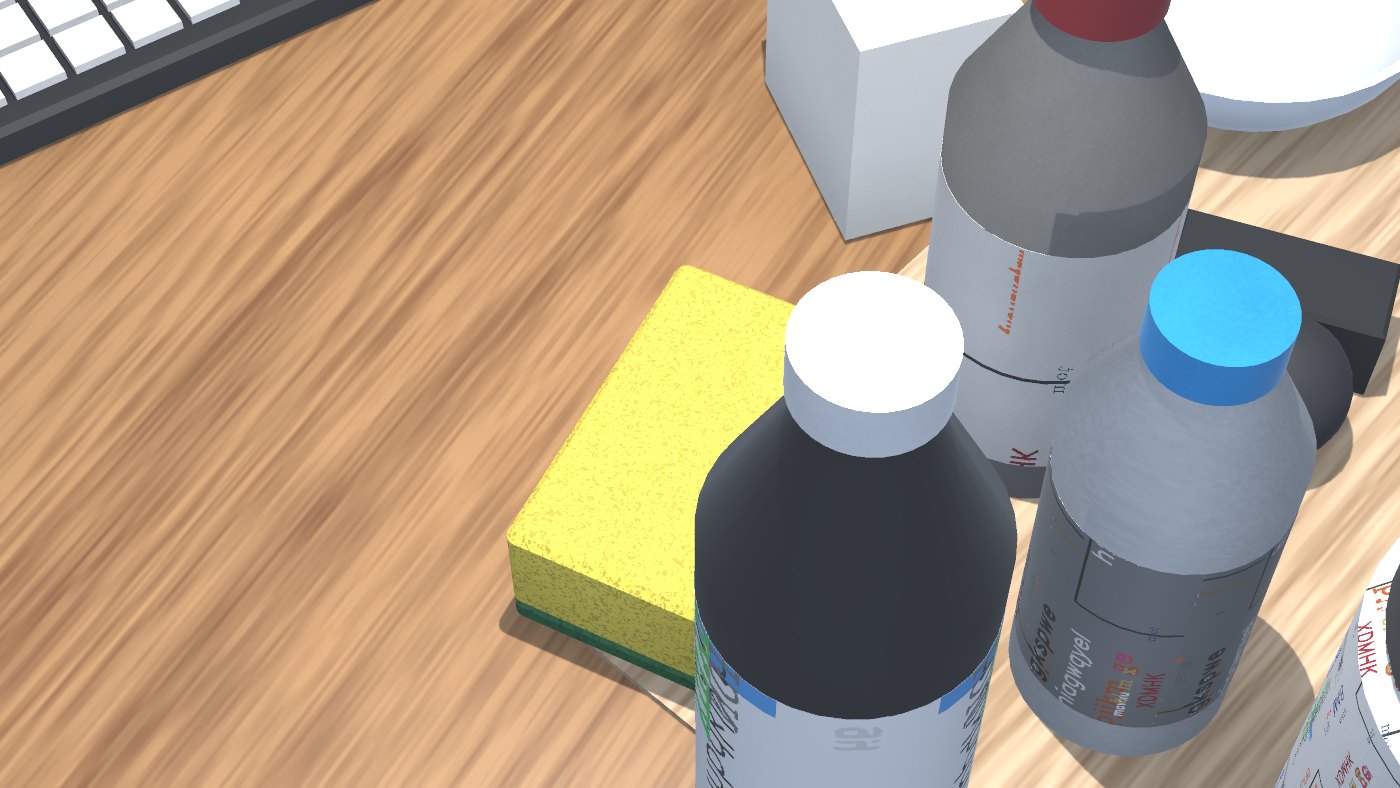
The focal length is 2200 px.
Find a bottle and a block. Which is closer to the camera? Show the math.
Bottle: pixel (1164, 510), depth ≈ 45.5 cm
Block: pixel (873, 96), depth ≈ 58.7 cm
Compare the depths: 45.5 < 58.7
Answer: bottle
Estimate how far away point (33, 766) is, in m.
0.537
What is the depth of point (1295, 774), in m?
0.453
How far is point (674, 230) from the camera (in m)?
0.638
